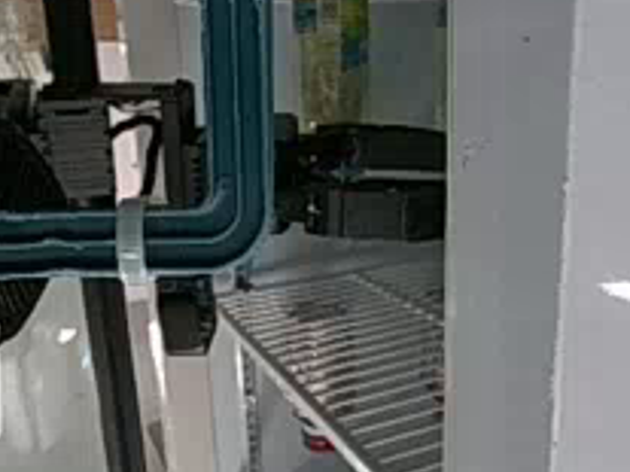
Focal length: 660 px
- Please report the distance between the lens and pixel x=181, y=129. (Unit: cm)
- 37.9 cm
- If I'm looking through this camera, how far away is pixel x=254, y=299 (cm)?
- 66.3 cm
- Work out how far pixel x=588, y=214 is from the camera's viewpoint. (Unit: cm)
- 16.1 cm
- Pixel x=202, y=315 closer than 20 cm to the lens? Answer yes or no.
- no
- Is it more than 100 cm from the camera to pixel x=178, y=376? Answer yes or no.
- no
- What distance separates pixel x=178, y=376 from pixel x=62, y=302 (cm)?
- 14.0 cm
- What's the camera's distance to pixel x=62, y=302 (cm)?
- 64.3 cm
